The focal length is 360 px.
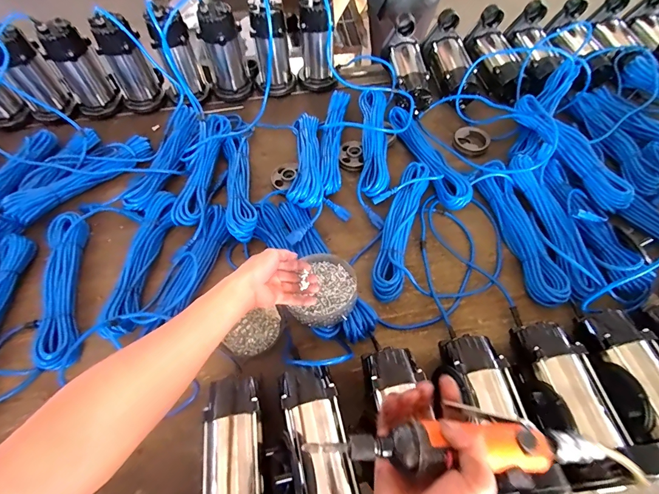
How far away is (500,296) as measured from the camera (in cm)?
74.2

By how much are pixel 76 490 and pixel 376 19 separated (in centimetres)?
167.0

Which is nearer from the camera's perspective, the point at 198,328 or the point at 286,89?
the point at 198,328

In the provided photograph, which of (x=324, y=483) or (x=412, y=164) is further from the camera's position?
(x=412, y=164)

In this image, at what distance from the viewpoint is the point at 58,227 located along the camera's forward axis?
79.9cm

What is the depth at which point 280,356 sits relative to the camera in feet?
2.068

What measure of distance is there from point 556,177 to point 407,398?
748mm

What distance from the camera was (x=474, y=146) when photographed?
0.962 m

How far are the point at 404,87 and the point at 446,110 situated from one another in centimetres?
13.9

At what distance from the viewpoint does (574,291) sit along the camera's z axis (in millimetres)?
710

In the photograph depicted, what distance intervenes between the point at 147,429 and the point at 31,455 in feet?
0.317

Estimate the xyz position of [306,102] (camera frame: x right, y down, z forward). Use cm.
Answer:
(-7.2, -45.2, 113.9)

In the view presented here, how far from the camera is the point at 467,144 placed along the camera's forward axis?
96.4cm

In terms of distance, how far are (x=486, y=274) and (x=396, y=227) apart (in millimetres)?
209

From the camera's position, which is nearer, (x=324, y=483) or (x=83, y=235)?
(x=324, y=483)

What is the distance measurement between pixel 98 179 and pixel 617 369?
1.145 meters

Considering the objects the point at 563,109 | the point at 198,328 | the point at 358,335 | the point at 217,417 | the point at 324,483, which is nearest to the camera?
the point at 198,328

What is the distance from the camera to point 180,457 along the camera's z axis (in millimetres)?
607

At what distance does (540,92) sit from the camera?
1.010 meters

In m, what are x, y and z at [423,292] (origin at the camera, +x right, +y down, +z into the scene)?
(0.192, 0.093, 0.743)

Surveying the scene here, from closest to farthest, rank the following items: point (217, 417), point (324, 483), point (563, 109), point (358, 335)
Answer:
point (324, 483), point (217, 417), point (358, 335), point (563, 109)

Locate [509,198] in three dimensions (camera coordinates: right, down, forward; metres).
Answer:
(0.411, -0.110, 0.831)

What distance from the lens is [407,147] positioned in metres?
0.963
